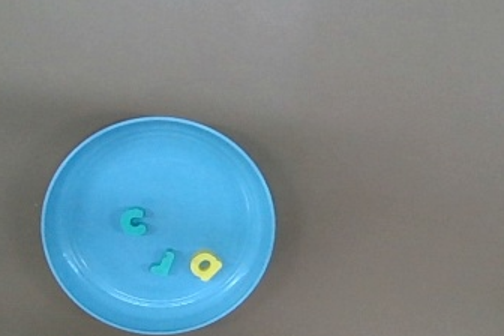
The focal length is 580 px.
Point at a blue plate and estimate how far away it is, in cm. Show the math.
Location: (167, 170)
Edges: (42, 225), (275, 225)
Size in the image = 275 - 42 = 233 px
Actual size ≈ 19.8 cm
Distance from the camera = focal length × actual size / size in the image = 580 × 19.8 / 233 = 49.3 cm
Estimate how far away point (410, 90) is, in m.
0.513
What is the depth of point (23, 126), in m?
0.485
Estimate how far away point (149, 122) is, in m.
0.480
